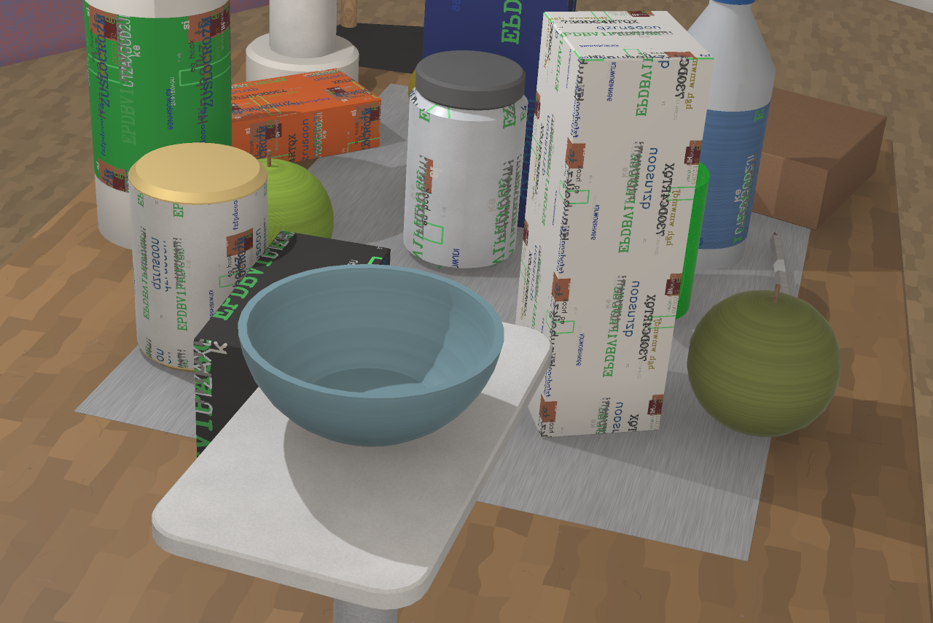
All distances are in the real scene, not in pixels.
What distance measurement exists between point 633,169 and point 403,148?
1.376 feet

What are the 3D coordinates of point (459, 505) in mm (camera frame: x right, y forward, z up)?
(-2, 487, -63)

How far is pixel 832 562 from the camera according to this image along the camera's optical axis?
2.345 ft

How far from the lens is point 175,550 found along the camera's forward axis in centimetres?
46.6

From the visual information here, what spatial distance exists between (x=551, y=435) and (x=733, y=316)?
0.377 ft

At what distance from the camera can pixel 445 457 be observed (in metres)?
0.51

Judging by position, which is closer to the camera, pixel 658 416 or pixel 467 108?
pixel 658 416

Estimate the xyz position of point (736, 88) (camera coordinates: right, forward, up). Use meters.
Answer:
(0.166, 0.913, 0.137)

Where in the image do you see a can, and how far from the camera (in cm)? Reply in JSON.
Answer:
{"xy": [192, 240], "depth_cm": 78.1}

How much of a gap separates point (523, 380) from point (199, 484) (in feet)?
0.44

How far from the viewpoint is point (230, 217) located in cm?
78.2

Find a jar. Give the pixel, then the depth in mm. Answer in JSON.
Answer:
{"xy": [464, 160], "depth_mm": 906}

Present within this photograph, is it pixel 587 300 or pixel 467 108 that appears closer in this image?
pixel 587 300

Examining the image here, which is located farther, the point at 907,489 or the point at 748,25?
the point at 748,25

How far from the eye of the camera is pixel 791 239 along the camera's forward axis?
1022 mm

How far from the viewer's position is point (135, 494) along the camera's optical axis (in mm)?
727

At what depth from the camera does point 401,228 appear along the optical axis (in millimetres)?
999

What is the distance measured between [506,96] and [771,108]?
0.29 meters

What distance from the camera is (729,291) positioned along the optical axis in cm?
95.0
